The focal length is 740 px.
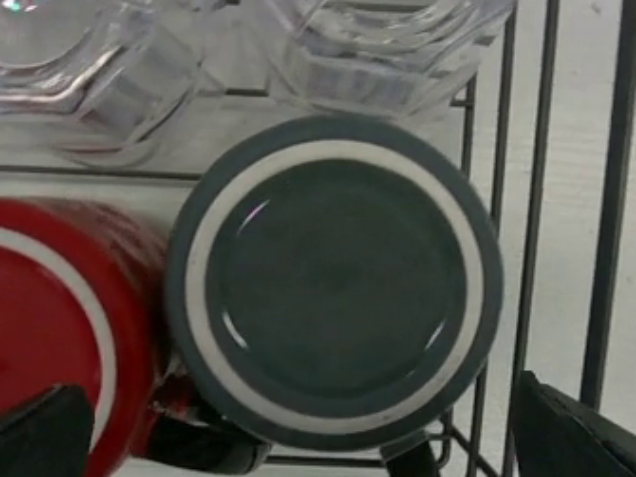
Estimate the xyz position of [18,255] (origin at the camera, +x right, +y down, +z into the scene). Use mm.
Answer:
(-71, 4, 178)

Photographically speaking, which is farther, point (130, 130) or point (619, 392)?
point (619, 392)

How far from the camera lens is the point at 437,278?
17.4cm

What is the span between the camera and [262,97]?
284 mm

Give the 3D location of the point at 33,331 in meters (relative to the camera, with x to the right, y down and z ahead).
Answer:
(-0.069, 0.023, 0.178)

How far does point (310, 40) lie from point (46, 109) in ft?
0.209

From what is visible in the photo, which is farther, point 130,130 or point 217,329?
point 130,130

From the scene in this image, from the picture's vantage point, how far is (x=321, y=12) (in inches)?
6.93

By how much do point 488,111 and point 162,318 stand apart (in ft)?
0.505

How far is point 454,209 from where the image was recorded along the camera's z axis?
17.5 centimetres

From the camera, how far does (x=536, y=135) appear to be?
286mm

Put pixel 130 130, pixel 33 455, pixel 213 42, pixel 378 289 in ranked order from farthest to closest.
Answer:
pixel 213 42, pixel 130 130, pixel 378 289, pixel 33 455

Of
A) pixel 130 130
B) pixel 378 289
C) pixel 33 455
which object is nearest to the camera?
pixel 33 455

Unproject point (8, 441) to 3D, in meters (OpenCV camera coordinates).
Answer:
(-0.047, 0.031, 0.110)

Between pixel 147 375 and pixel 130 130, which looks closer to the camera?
pixel 147 375

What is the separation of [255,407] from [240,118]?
0.458 ft

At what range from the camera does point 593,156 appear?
0.286 m

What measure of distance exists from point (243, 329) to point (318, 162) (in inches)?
1.68

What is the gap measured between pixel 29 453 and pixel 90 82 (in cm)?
9.3

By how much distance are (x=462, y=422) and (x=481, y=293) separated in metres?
0.128

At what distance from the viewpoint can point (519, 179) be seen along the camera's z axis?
0.938 feet

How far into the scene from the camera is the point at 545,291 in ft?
0.940

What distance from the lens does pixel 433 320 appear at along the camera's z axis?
17.4 centimetres
